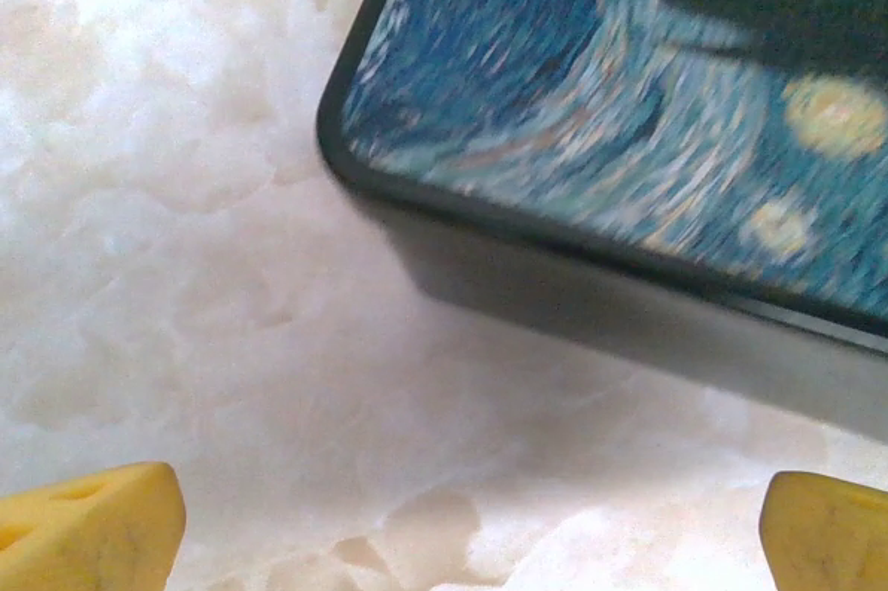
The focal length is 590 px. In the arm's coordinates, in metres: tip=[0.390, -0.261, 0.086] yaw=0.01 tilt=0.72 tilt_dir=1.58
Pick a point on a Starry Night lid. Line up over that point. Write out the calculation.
Starry Night lid: at (701, 107)
Spot straight below the gripper: (472, 476)
Gap right in the picture ≈ 0.036 m
Gap up in the picture ≈ 0.059 m
Picture right, in the arm's axes = (cos(yaw), sin(yaw)) = (cos(0.01), sin(0.01)) = (1.000, 0.010)
Picture up, in the arm's axes = (-sin(yaw), cos(yaw)) = (-0.010, 1.000)
Move = gap right × picture right + gap up × picture up = 0.036 × (1.000, 0.010) + 0.059 × (-0.010, 1.000) = (0.035, 0.059) m
New position = tip + move = (0.390, -0.261) + (0.035, 0.059) = (0.425, -0.202) m
Distance to move = √(0.035² + 0.059²) = 0.069 m
Already lined up (within 0.02 m)? 0.069 ≥ 0.02, so no
